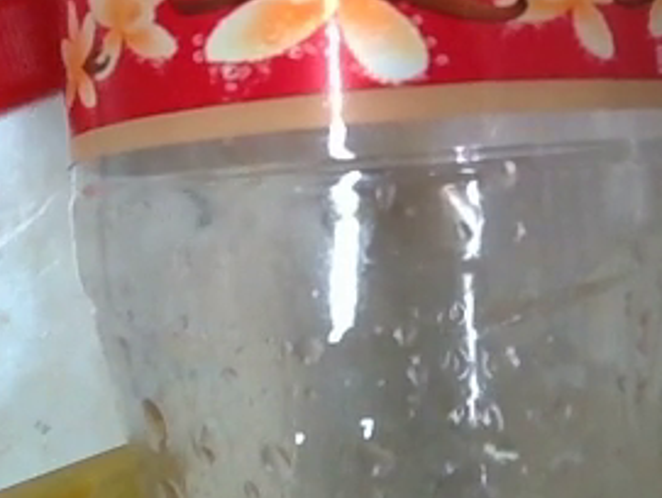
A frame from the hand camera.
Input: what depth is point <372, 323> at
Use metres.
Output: I'd say 0.066 m.
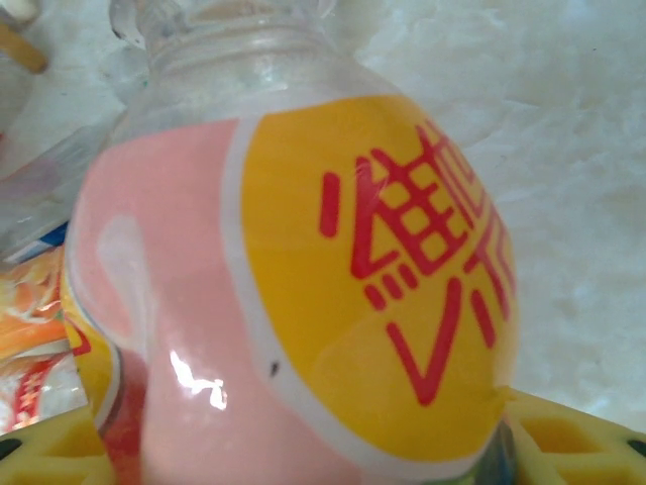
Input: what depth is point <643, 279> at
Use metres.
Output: I'd say 0.226 m.
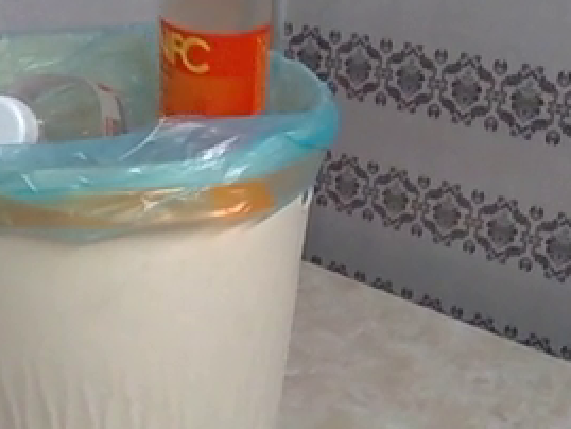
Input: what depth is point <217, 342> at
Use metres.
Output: I'd say 0.425 m.
